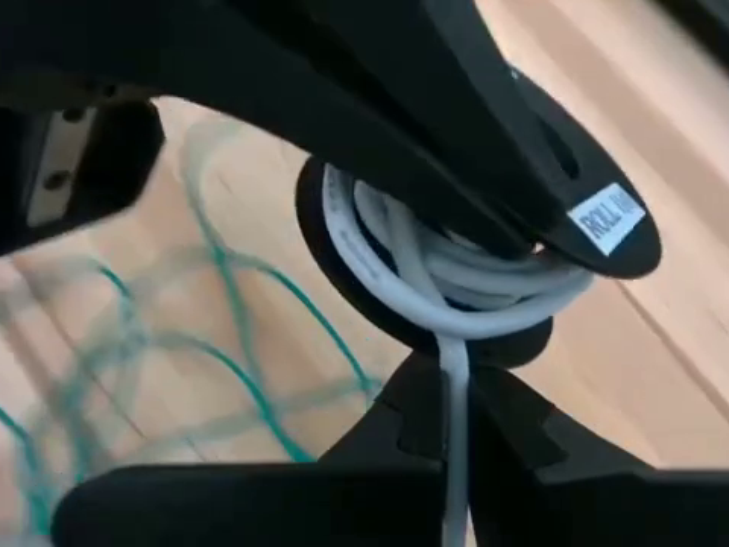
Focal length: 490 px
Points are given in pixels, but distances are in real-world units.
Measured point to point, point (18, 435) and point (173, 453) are 56 millimeters apart.
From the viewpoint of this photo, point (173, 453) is 190 millimeters away.
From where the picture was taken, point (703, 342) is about 213 millimeters away.
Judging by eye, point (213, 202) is 223 millimeters from the camera.
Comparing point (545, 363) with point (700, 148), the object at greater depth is point (700, 148).
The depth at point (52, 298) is 206 millimeters.
